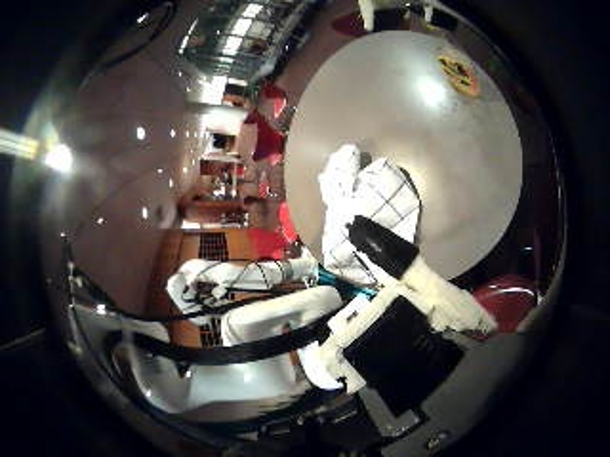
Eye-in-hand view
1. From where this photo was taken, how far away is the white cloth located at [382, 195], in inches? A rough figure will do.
~10 inches
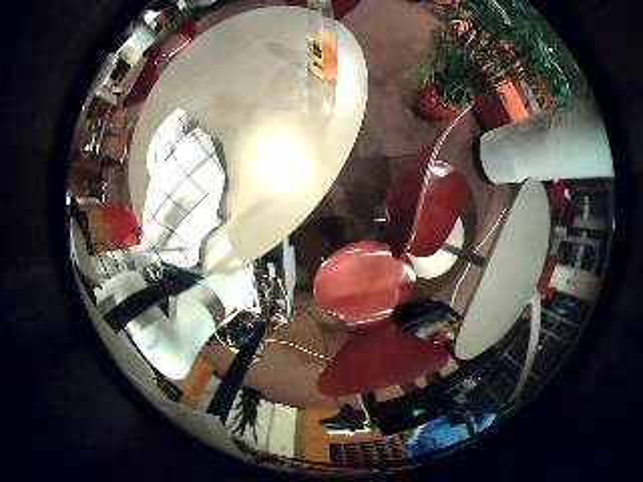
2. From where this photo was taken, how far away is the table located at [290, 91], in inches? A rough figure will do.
~10 inches
